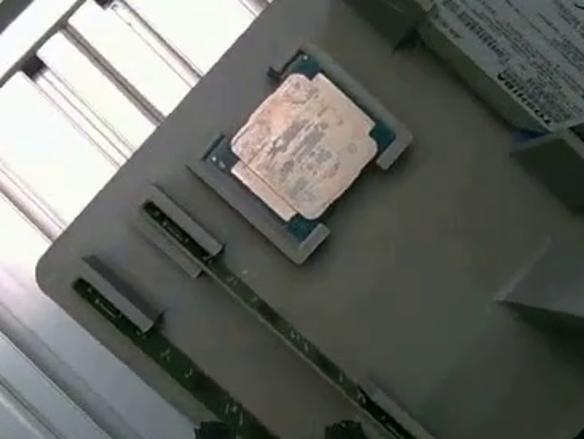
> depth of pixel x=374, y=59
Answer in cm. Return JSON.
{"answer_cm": 24.8}
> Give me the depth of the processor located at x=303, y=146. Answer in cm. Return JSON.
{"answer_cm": 23.0}
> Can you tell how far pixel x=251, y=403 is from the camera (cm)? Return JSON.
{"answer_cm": 24.0}
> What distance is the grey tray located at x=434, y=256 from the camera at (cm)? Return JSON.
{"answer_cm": 24.7}
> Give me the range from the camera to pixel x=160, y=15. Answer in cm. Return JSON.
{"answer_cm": 24.7}
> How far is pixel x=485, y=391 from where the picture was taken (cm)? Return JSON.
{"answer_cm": 24.8}
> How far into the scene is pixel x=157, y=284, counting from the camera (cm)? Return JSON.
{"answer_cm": 23.7}
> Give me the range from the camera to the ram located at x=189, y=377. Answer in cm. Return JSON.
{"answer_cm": 22.4}
